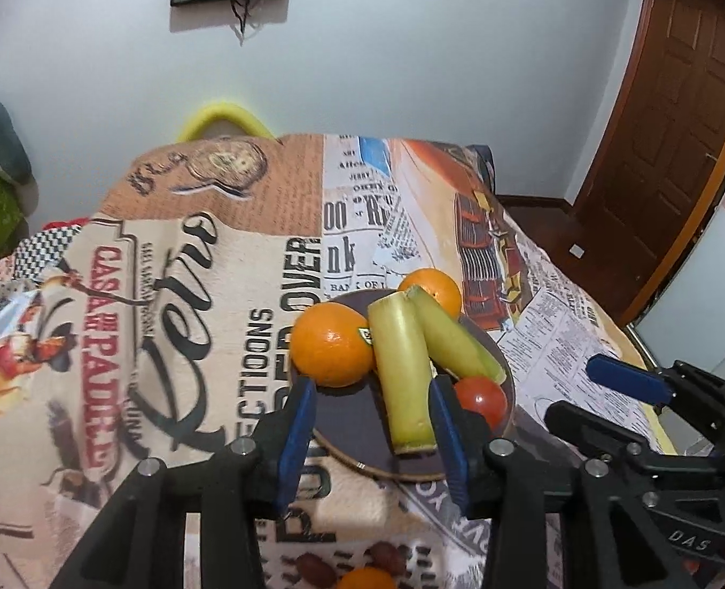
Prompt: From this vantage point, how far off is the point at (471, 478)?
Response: approx. 6.6cm

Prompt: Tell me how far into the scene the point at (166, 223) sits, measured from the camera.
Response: approx. 34.8cm

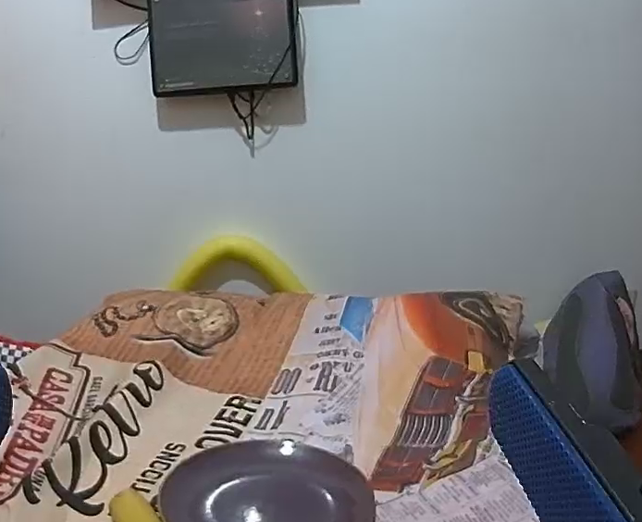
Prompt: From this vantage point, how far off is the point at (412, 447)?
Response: approx. 59.3cm

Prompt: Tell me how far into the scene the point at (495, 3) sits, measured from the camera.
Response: approx. 143.8cm

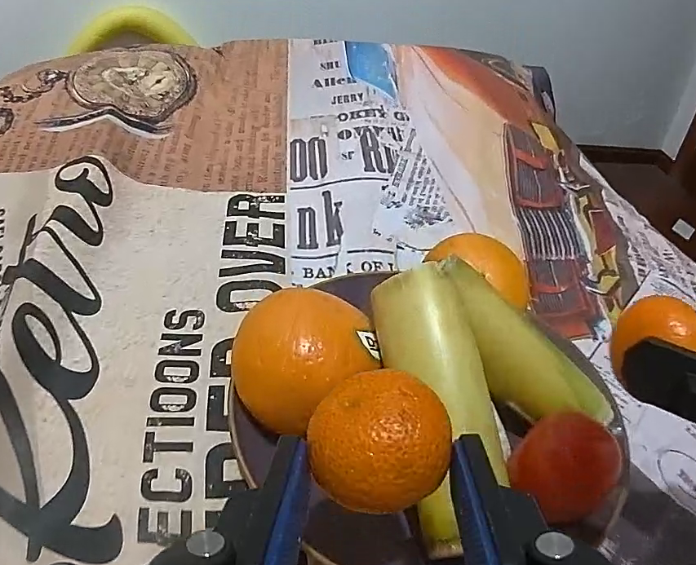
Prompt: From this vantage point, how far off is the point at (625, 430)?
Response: approx. 22.0cm

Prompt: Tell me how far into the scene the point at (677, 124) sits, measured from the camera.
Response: approx. 178.4cm

